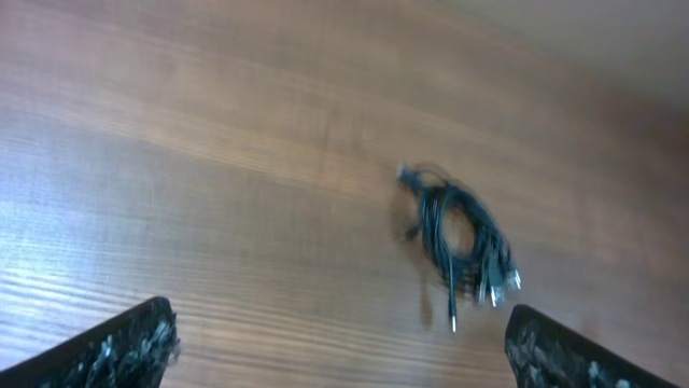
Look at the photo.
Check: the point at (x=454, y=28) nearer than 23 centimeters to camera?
no

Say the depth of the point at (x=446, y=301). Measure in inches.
Looks like 13.3 inches.

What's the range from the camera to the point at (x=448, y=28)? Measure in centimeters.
Roughly 54.5 centimeters.

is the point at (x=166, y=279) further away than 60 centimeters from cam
no

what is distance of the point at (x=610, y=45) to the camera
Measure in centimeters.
About 61.2 centimeters.

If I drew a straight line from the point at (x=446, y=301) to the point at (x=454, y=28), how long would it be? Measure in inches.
They're about 17.0 inches apart.

